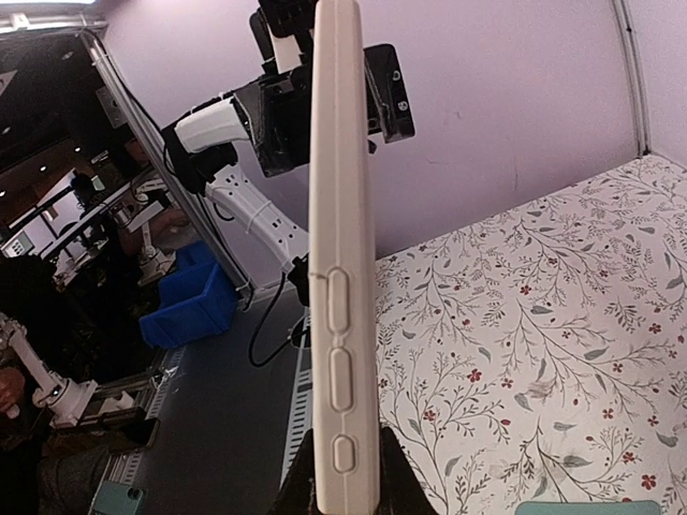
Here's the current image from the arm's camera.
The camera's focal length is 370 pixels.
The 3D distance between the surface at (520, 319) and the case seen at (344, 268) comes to 480 mm.
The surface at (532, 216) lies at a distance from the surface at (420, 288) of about 264 mm.
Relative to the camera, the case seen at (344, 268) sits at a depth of 65 mm.
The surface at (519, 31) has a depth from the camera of 560 mm.
